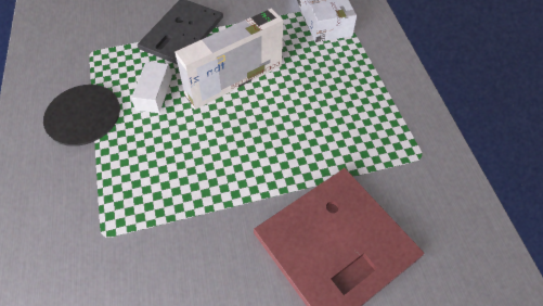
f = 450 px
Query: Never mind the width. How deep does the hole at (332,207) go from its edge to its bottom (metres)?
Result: 0.006 m
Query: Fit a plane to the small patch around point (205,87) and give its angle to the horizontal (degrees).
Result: 90°
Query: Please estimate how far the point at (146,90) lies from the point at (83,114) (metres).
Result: 0.087 m
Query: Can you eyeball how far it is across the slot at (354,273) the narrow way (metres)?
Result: 0.019 m
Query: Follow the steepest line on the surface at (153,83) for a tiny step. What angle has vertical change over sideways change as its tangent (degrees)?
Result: 0°
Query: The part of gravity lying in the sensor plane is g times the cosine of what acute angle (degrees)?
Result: 58°
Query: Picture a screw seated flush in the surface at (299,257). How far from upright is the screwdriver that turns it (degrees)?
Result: 0°
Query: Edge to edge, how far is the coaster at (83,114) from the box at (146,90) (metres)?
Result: 0.020 m
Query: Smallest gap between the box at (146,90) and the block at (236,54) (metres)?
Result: 0.026 m
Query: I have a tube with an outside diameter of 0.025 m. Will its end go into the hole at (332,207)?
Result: no
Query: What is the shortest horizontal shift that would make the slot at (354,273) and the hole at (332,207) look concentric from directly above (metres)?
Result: 0.072 m
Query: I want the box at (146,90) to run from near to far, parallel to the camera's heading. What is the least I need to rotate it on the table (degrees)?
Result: 6°
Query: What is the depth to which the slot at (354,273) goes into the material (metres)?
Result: 0.009 m
